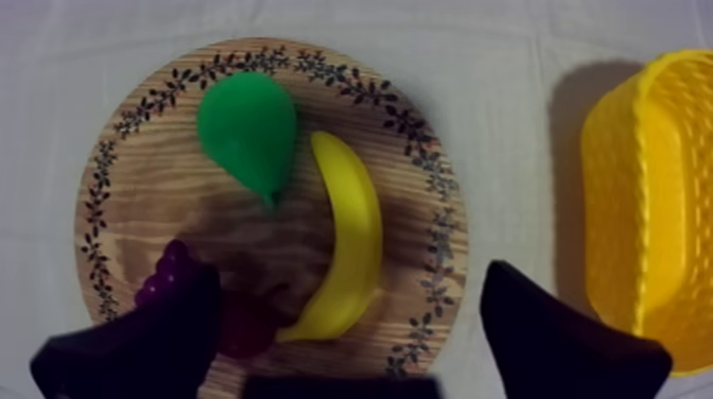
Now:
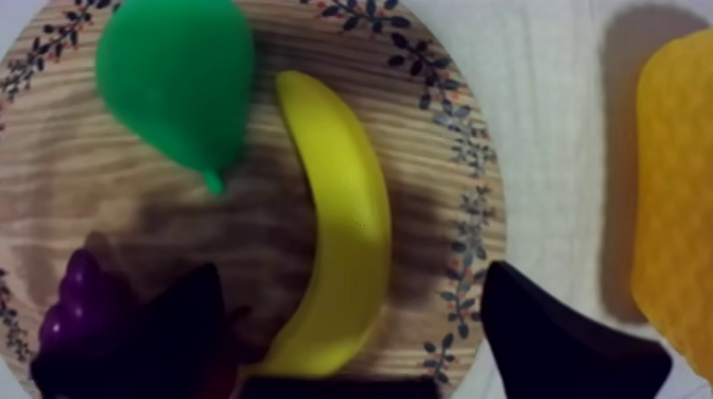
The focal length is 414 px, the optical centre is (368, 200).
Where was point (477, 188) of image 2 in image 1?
[445, 208]
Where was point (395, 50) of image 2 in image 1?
[388, 116]
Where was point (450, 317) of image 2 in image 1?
[428, 300]
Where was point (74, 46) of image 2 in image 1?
[173, 106]
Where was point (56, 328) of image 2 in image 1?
[153, 290]
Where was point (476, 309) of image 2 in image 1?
[452, 296]
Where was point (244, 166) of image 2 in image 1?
[289, 191]
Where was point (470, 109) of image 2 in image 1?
[439, 155]
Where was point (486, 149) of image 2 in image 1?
[451, 181]
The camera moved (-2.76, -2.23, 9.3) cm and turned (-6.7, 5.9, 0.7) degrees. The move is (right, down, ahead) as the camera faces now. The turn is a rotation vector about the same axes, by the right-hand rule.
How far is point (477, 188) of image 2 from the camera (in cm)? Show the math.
In image 1: (445, 208)
Lens distortion: small
Corrected for the turn = (445, 208) rotated by (6.7, -5.9, -0.7) degrees = (402, 159)
Disparity in x = 402 − 477 = -75 px
Pixels from centre = 402 − 368 = 34 px
Depth = (focal length × move right − pixels from centre × move ahead) ÷ disparity = (414 × (-2.76) − 34 × 9.3) ÷ (-75) = (-1142.64 − 316.2) ÷ (-75) = -1458.84 ÷ (-75) = 19.5 cm
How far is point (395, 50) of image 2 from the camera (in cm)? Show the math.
In image 1: (388, 116)
Lens distortion: too large to triangulate
Estimated depth ≈ 17.6 cm
